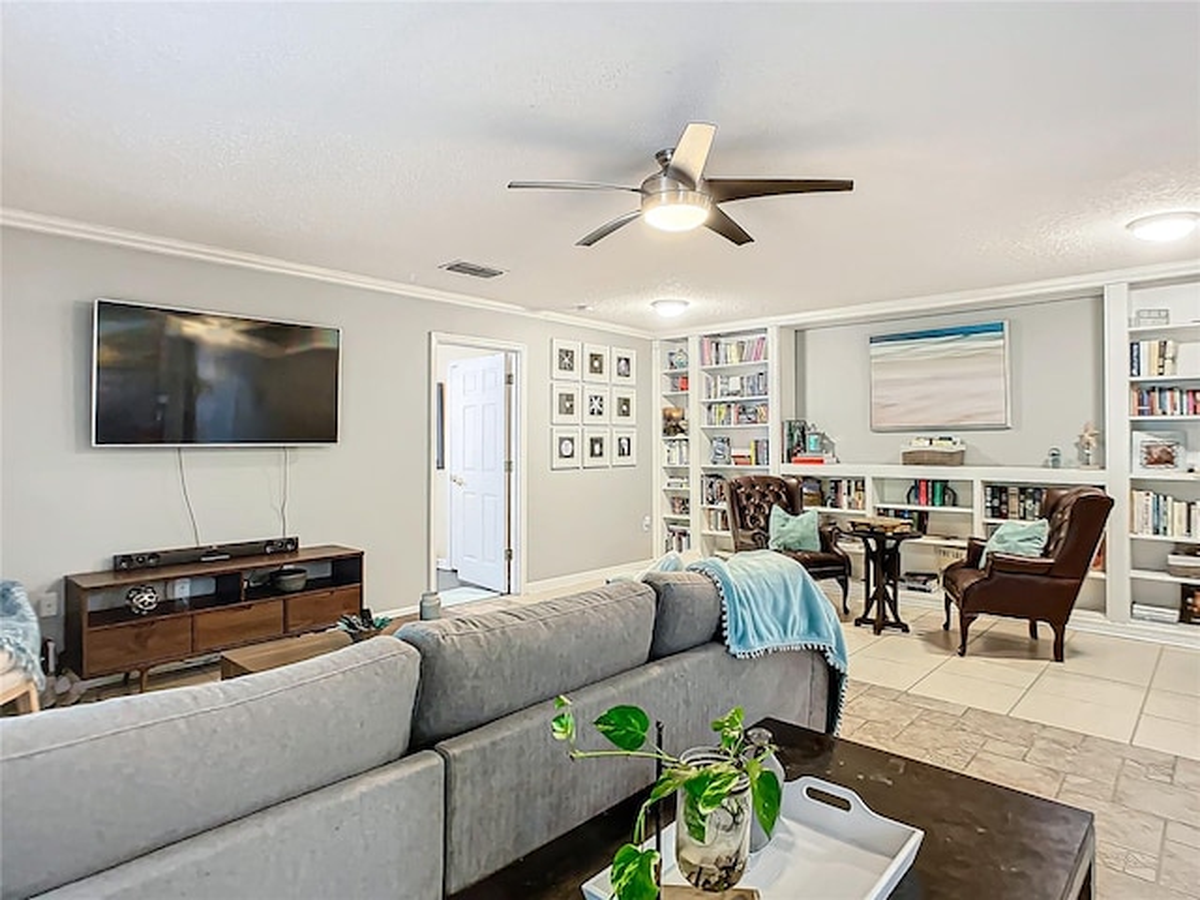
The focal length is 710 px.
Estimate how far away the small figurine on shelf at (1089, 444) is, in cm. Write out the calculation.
Opposite edges: (1087, 421), (1089, 468)
Physical size ≈ 32.2 cm
Size in pixels = √((1089 - 1087)² + (468 - 421)²) = 47 px
Depth = focal length · physical size / size in pixels = 710 · 32.2 / 47 = 486.4 cm
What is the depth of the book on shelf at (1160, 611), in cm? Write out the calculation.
Opposite edges: (1131, 615), (1189, 620)
Physical size ≈ 37.8 cm
Size in pixels = √((1189 - 1131)² + (620 - 615)²) = 58 px
Depth = focal length · physical size / size in pixels = 710 · 37.8 / 58 = 462.7 cm
